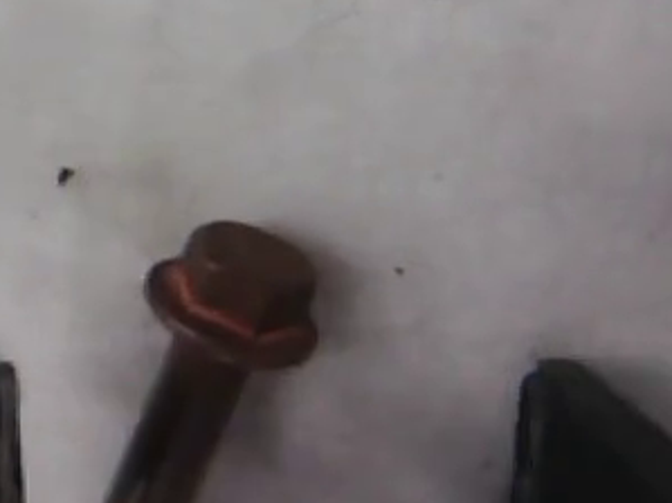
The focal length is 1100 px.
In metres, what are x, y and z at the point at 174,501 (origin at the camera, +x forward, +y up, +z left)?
(0.127, -0.028, 0.019)

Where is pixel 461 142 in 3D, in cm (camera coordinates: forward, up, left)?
(12.1, 1.2, -1.4)

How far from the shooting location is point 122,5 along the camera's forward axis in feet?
0.42

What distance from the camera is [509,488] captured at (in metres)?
0.12

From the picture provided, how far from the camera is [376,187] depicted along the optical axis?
12.4cm

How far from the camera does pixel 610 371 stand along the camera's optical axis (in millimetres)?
121

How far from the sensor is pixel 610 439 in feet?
0.34

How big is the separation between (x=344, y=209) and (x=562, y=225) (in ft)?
0.08

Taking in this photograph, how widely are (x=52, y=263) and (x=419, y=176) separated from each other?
0.05m

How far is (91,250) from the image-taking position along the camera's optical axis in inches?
5.27

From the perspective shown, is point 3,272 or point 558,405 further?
point 3,272

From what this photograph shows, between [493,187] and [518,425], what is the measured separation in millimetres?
26

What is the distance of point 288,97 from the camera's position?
0.410 feet

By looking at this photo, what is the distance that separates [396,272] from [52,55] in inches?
1.95

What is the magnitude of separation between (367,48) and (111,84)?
1.25 inches

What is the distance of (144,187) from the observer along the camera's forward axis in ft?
0.43

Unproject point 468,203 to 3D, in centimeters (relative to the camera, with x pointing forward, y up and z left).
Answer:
(12.2, 0.5, -1.5)

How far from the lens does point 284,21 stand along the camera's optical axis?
0.12 meters

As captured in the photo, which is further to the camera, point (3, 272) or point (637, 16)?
point (3, 272)
